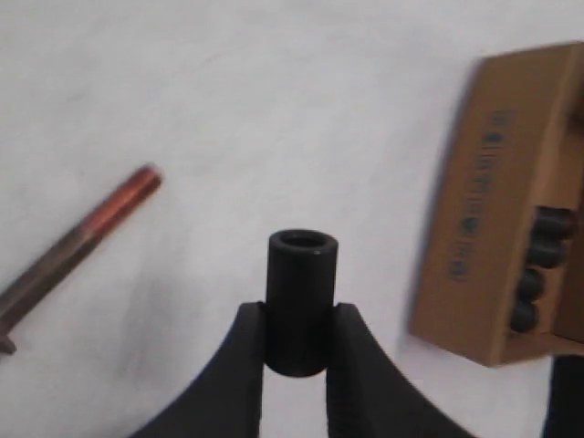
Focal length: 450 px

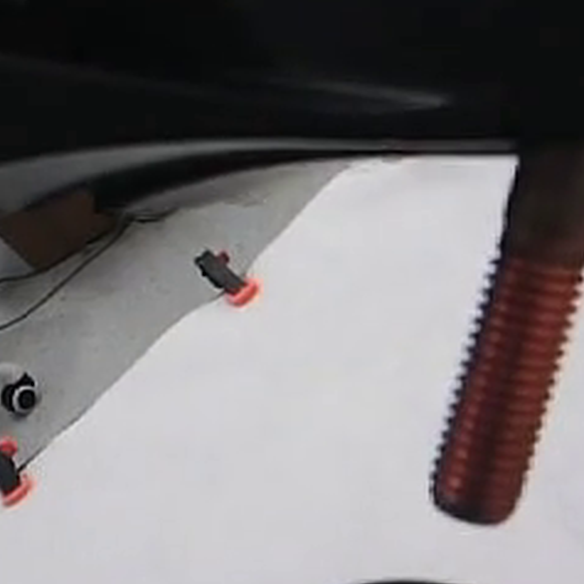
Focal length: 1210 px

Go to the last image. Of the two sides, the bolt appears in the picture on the right.
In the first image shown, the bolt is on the left.
